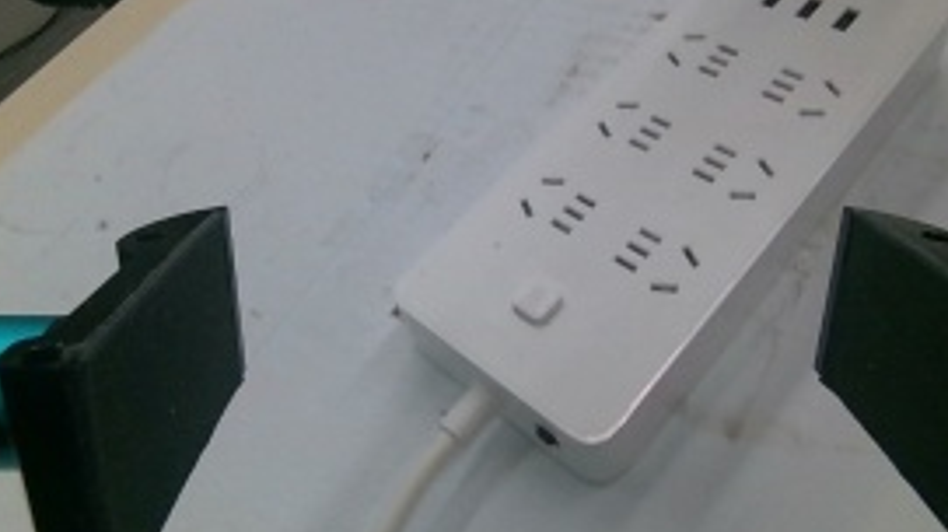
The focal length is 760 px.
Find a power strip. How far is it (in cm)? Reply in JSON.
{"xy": [578, 302], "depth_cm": 22.9}
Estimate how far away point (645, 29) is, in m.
0.339
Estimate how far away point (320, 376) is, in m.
0.269
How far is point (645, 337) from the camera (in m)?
0.218
